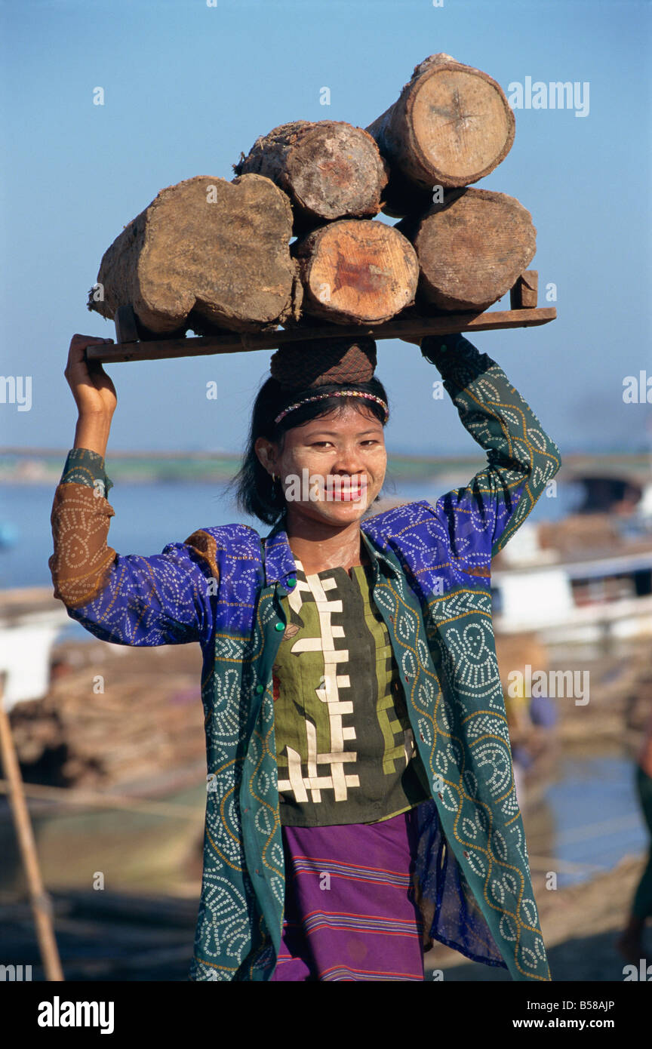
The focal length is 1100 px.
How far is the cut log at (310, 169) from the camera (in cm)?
255.3
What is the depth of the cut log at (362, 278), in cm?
252.1
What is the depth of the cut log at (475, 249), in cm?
263.3
